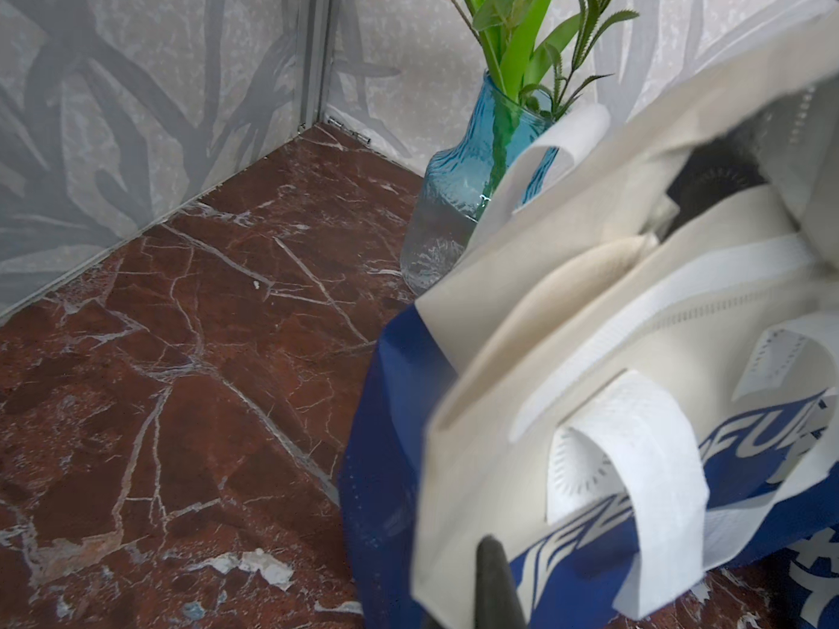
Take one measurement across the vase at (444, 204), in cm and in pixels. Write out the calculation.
Physical size: about 18.3 cm
Opposite edges: (401, 269), (515, 102)
Apparent size = sqrt((515 - 401)^2 + (269 - 102)^2) = 202 px
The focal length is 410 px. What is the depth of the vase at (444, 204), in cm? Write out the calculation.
Depth = focal length * physical size / apparent size = 410 * 18.3 / 202 = 37.1 cm
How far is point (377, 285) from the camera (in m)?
0.408
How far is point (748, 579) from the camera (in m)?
0.368
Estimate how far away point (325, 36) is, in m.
0.496
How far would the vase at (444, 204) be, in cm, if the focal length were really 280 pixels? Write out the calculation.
Depth = focal length * physical size / apparent size = 280 * 18.3 / 202 = 25.4 cm
